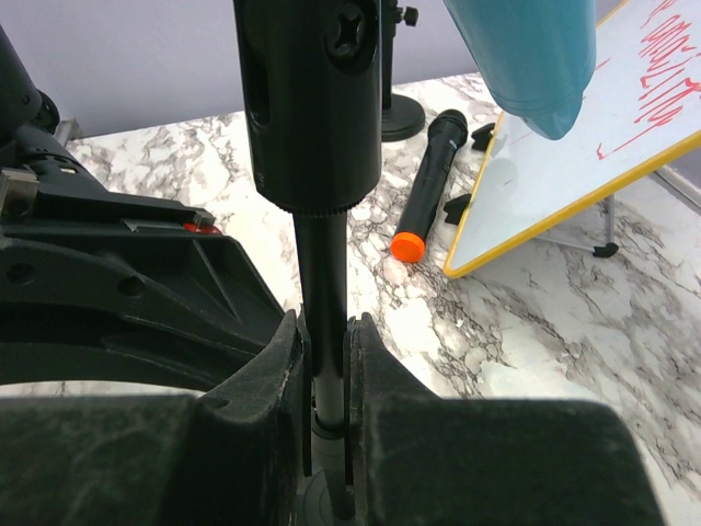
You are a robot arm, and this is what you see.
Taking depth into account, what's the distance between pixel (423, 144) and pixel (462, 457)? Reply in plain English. I get 0.574 meters.
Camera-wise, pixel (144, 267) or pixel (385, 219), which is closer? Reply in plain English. Pixel (144, 267) is nearer the lens.
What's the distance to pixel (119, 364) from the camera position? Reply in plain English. Approximately 0.161 meters.
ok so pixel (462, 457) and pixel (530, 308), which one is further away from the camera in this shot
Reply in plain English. Pixel (530, 308), by depth.
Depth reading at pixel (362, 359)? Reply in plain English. About 0.097 meters from the camera.
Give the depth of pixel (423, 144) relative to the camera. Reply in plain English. Around 0.571 meters.
